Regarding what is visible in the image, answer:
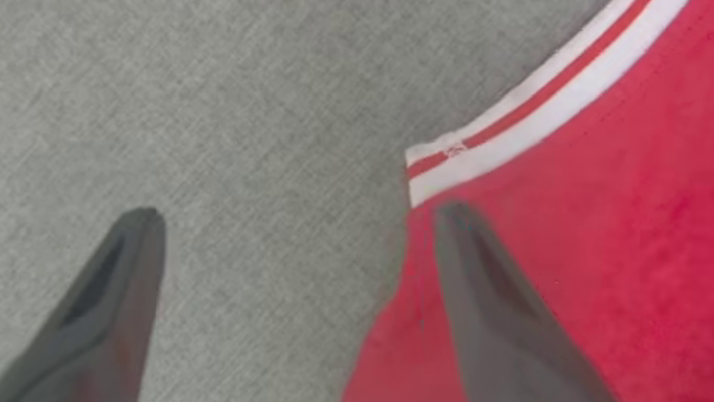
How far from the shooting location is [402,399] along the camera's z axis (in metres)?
0.19

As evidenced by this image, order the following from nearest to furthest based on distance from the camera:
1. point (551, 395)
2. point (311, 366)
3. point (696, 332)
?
point (551, 395) < point (696, 332) < point (311, 366)

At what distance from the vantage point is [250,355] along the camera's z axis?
20.5cm

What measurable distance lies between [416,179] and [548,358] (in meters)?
0.12

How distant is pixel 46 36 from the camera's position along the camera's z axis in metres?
0.21

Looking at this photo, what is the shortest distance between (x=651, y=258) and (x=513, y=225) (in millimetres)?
36

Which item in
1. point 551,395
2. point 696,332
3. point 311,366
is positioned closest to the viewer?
point 551,395

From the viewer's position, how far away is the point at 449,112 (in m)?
0.19

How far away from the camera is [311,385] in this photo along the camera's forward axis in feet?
0.67

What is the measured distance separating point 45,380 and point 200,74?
144 millimetres

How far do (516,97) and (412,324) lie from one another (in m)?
0.07

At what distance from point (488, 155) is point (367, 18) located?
53 mm

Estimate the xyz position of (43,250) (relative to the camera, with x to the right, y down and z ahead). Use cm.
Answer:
(-10.0, 1.6, 21.5)

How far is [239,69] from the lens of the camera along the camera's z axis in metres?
0.20

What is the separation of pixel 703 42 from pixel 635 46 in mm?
17

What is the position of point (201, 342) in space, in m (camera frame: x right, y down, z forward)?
(-0.047, 0.043, 0.207)

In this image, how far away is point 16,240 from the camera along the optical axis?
21.7cm

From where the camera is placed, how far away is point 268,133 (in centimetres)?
20.1

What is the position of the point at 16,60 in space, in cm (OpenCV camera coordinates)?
(-11.1, -4.6, 21.6)

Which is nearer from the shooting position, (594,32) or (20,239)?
(594,32)

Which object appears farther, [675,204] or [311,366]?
[311,366]

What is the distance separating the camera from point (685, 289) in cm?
17.7

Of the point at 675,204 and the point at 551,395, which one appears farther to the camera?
the point at 675,204
